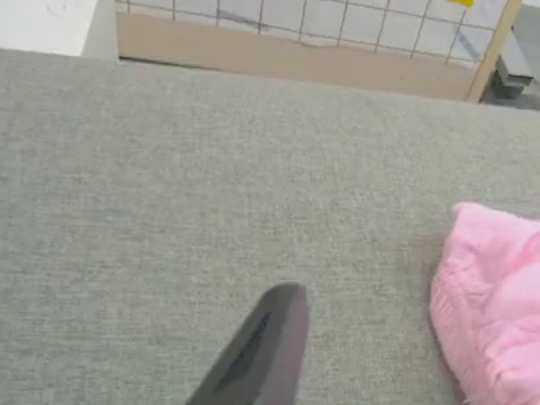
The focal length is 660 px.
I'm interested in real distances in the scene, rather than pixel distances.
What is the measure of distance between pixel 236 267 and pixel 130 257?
0.033 m

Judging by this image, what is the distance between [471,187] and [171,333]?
140mm

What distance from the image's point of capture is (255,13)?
745 millimetres

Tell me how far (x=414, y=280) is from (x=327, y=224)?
1.52 inches

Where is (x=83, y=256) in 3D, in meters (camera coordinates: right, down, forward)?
(-0.058, 0.017, 0.222)

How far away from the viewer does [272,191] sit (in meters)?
0.254

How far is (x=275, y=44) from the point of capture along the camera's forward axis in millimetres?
770

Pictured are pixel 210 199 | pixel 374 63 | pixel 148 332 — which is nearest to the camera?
pixel 148 332

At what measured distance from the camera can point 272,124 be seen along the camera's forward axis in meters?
0.284

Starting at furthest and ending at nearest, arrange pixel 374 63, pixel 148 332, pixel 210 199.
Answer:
1. pixel 374 63
2. pixel 210 199
3. pixel 148 332

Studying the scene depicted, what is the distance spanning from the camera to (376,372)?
0.203m

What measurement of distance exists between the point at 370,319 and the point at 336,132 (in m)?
0.098

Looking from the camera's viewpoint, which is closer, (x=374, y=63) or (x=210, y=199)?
(x=210, y=199)

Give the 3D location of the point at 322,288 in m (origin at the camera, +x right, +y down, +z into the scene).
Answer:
(0.017, 0.029, 0.223)

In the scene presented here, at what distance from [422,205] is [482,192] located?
0.032 meters

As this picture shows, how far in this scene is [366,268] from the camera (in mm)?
231

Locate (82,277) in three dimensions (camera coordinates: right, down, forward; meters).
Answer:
(-0.057, 0.024, 0.216)

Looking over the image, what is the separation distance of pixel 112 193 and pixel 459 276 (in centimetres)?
12.2

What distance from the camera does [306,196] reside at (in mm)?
254

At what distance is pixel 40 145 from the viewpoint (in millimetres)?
256

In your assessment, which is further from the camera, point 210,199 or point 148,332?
point 210,199

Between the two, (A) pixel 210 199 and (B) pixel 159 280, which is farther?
(A) pixel 210 199

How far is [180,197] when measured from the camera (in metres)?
0.246
